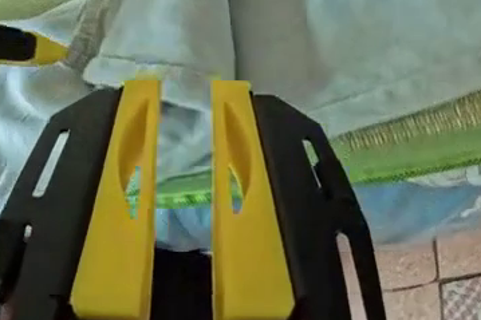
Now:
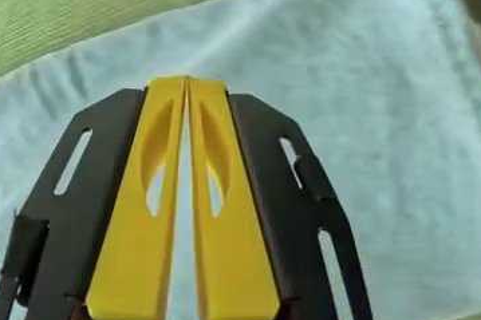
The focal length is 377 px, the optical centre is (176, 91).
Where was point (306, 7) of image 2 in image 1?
out of view
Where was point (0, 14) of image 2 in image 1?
out of view
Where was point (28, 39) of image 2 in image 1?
out of view
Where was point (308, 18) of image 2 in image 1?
out of view
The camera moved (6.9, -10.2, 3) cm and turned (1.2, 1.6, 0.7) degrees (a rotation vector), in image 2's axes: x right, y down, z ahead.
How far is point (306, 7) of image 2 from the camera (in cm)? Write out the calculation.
Match in image 1: out of view, so can't triangulate
Depth ≈ 21.5 cm
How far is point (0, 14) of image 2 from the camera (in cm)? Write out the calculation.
Match in image 1: out of view, so can't triangulate
Depth ≈ 42.6 cm
